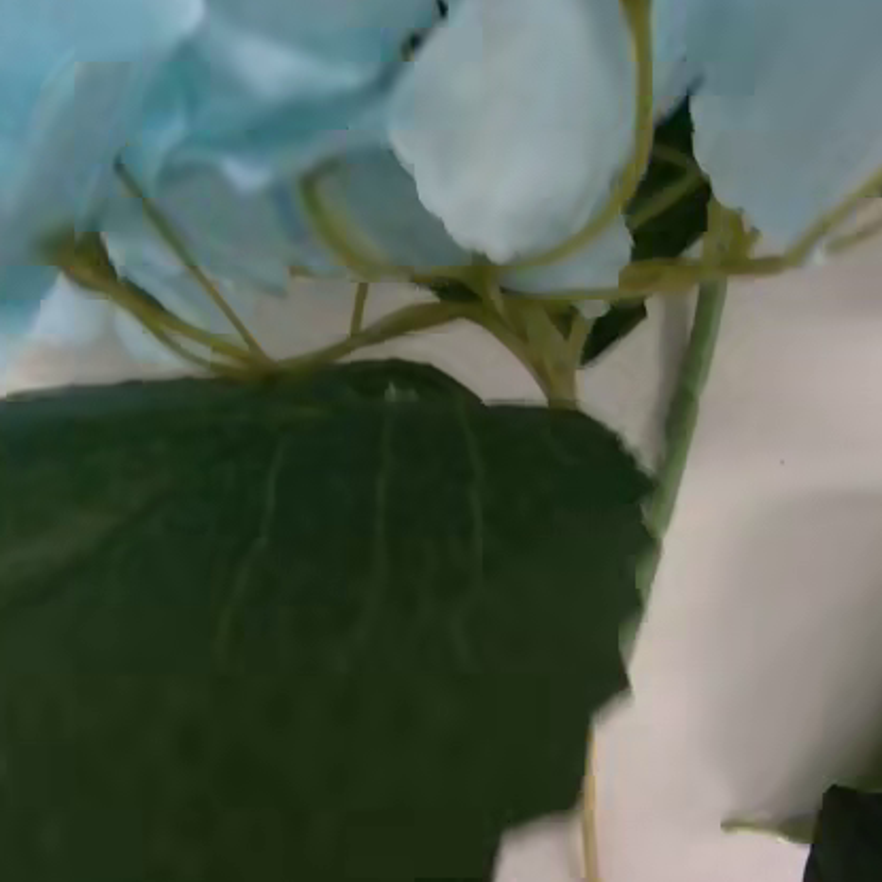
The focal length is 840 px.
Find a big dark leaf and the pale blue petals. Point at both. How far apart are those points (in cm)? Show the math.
Big dark leaf: pixel (236, 657), depth ≈ 6.1 cm
Pale blue petals: pixel (472, 43), depth ≈ 6.9 cm
Gap across the image ≈ 5.2 cm
Depth gap = 6.9 - 6.1 = 0.8 cm
Distance = √(gap across the image² + depth gap²) = √(5.2² + 0.8²) = 5.3 cm
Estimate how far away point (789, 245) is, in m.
0.086
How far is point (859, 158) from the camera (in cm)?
7.8
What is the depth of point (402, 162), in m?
0.076
